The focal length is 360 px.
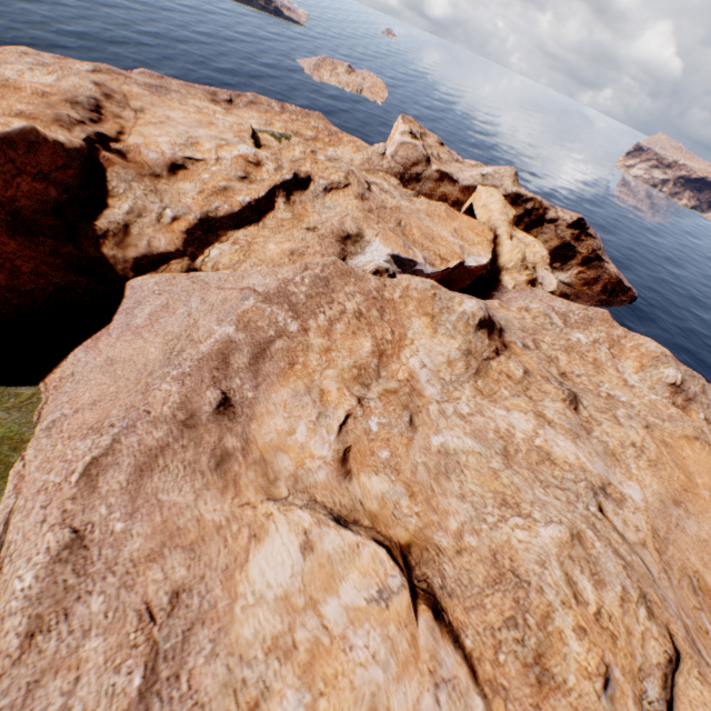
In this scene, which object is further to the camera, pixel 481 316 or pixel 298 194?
pixel 298 194

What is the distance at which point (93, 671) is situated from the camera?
953 centimetres

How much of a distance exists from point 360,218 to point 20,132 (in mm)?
22357

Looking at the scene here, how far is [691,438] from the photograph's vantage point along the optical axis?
2442 cm

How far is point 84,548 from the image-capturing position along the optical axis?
11203 mm

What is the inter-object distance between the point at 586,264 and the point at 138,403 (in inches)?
2791

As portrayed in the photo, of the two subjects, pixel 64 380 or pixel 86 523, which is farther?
pixel 64 380

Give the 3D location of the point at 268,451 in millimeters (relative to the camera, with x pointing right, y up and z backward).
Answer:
(-3959, -4363, -16141)

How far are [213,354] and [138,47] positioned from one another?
3729 inches

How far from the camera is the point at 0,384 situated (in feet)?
51.7

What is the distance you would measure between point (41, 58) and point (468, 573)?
189 feet

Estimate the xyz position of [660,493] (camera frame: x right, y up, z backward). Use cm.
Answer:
(1800, -816, -2098)

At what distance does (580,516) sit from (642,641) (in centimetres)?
483

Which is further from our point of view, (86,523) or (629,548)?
(629,548)

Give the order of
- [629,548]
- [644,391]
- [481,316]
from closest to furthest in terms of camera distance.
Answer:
[629,548] → [481,316] → [644,391]

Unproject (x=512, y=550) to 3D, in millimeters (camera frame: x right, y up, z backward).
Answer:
(6609, -8197, -14945)

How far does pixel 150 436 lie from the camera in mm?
14250

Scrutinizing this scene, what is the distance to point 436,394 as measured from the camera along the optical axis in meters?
22.5

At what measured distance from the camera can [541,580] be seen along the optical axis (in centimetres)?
1409

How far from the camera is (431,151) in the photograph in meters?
60.0

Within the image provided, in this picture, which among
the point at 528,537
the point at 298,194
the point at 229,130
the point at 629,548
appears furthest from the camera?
the point at 229,130

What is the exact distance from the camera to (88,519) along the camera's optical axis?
11.8 metres

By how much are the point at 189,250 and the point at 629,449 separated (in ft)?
108
